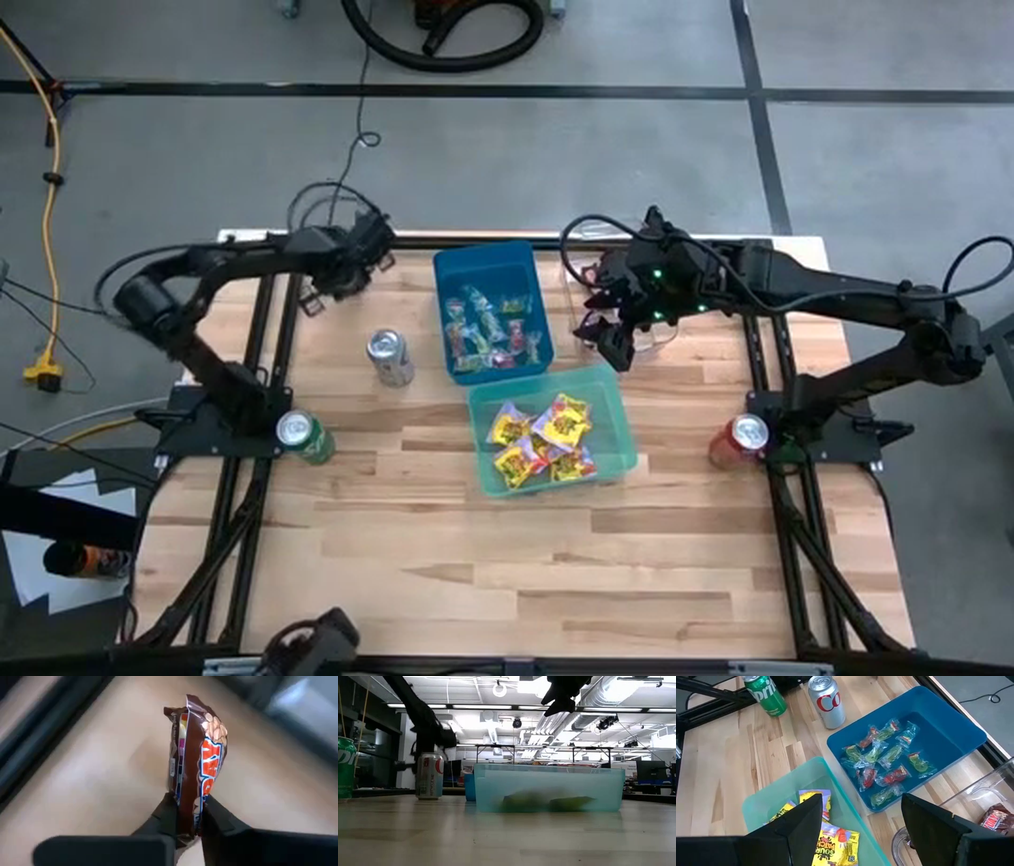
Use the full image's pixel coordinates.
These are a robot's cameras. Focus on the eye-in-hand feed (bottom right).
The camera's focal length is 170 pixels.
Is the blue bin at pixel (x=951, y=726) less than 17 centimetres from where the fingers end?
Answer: No.
